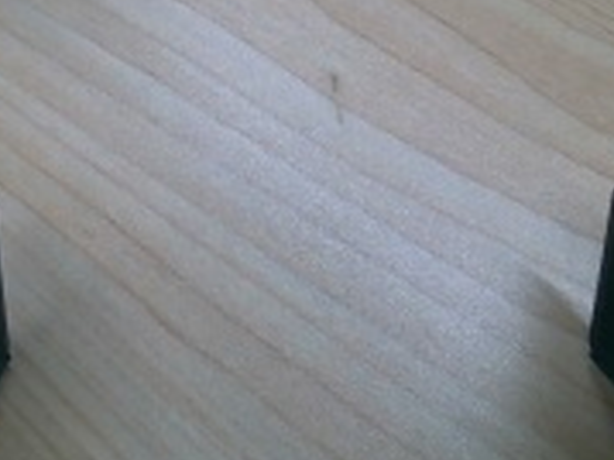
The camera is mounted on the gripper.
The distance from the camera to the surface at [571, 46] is 160mm.
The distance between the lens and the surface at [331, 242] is 139mm.
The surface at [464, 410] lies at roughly 130mm from the camera.
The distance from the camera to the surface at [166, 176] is 141mm.
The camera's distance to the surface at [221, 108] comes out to 147mm.
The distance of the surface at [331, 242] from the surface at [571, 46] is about 69mm.
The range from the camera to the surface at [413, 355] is 133mm.
